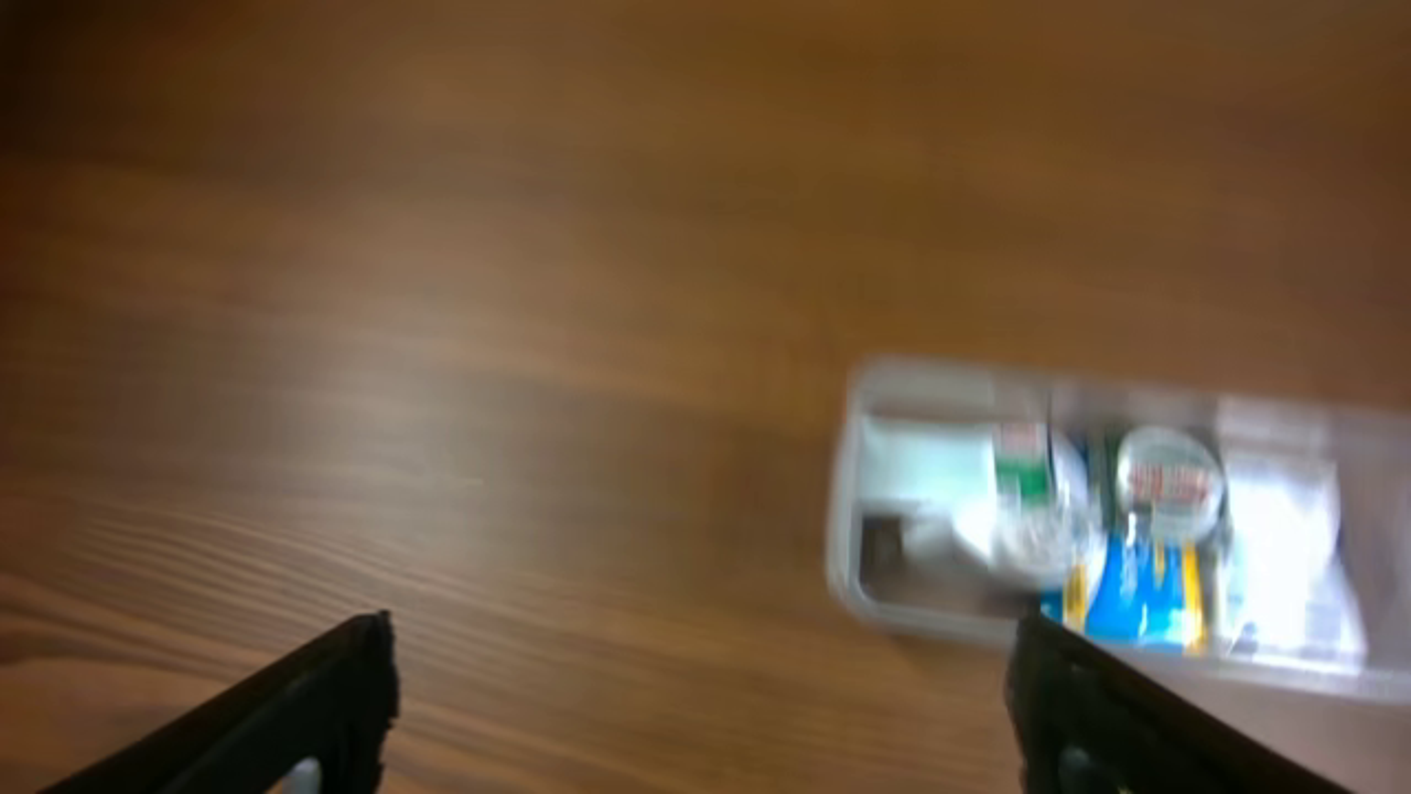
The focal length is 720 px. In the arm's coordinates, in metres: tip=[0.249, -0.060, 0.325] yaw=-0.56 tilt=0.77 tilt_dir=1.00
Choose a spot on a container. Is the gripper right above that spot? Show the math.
Container: at (1310, 631)
Where the gripper would land: (696, 637)
Gap right in the picture ≈ 0.332 m
Gap up in the picture ≈ 0.007 m
Picture right, in the arm's axes = (cos(yaw), sin(yaw)) = (cos(-0.56), sin(-0.56)) = (0.847, -0.531)
Picture up, in the arm's axes = (-sin(yaw), cos(yaw)) = (0.531, 0.847)
Move = gap right × picture right + gap up × picture up = 0.332 × (0.847, -0.531) + 0.007 × (0.531, 0.847) = (0.285, -0.170) m
New position = tip + move = (0.249, -0.060) + (0.285, -0.170) = (0.534, -0.230) m
Distance to move = √(0.285² + (-0.170)²) = 0.332 m
Lined up (within 0.02 m)? 0.332 ≥ 0.02, so no
